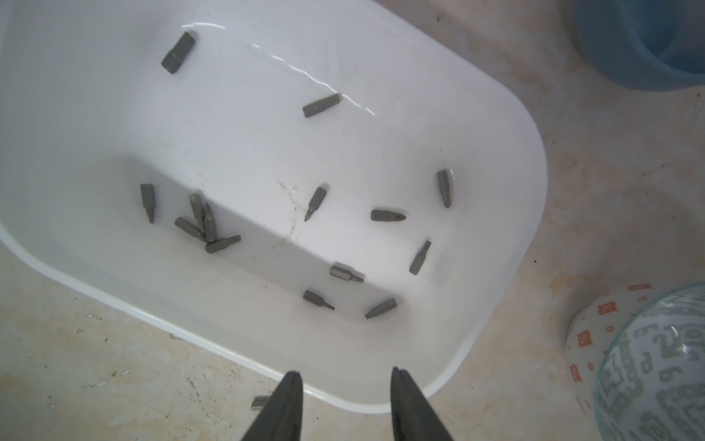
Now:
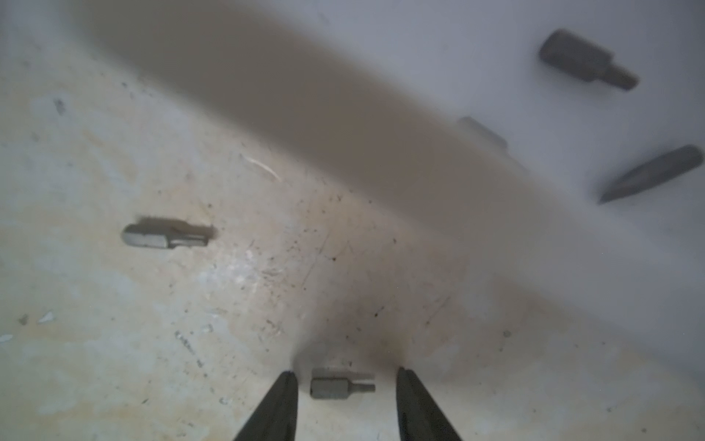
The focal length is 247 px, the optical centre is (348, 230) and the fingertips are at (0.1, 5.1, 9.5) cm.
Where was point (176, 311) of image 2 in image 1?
[189, 368]
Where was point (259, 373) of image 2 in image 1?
[227, 399]
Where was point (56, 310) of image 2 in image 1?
[131, 368]
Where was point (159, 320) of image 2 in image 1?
[180, 372]
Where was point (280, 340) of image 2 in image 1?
[238, 381]
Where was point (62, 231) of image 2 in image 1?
[142, 332]
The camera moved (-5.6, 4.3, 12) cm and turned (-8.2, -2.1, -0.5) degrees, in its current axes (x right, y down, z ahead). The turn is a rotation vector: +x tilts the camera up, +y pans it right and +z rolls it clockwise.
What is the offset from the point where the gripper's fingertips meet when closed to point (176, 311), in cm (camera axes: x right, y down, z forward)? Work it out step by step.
In image 1: (189, 368)
Lens distortion: small, but non-square pixels can throw off triangulation
Estimated depth ≈ 9.1 cm
Right of the camera ≈ -6.3 cm
Down from the camera ≈ 2.8 cm
From the fingertips = (right, down, depth) - fingertips = (-6.3, 2.8, 9.1) - (0.1, 5.1, 9.5) = (-6.4, -2.3, -0.4) cm
Between the fingers? no
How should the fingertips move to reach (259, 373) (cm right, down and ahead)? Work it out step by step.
In image 1: (227, 399)
Lens distortion: small, but non-square pixels can throw off triangulation
Estimated depth ≈ 9.7 cm
Right of the camera ≈ -3.5 cm
Down from the camera ≈ 5.2 cm
From the fingertips = (right, down, depth) - fingertips = (-3.5, 5.2, 9.7) - (0.1, 5.1, 9.5) = (-3.6, 0.1, 0.2) cm
Between the fingers? maybe
